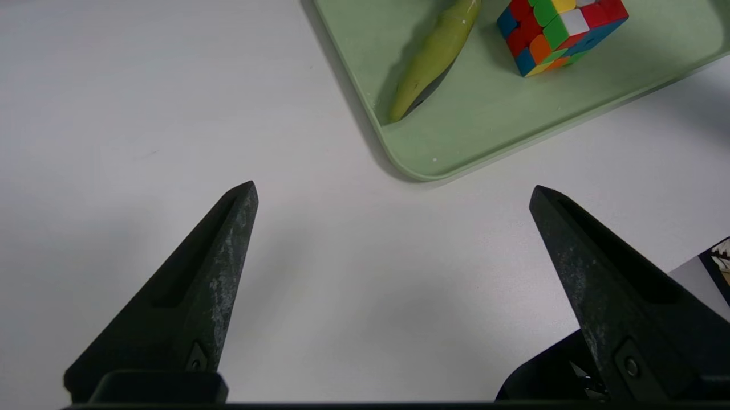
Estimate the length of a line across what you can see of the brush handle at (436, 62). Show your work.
Actual size: about 2.5 cm
Edges: (418, 50), (448, 70)
Apparent size = sqrt((448 - 418)^2 + (70 - 50)^2) = 36 px
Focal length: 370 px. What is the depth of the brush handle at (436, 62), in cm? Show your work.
Depth = focal length * actual size / apparent size = 370 * 2.5 / 36 = 25.7 cm
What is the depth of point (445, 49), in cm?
26.0
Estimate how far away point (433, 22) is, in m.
0.29
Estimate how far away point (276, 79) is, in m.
0.27
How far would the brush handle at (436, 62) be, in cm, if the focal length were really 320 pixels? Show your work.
Depth = focal length * actual size / apparent size = 320 * 2.5 / 36 = 22.2 cm
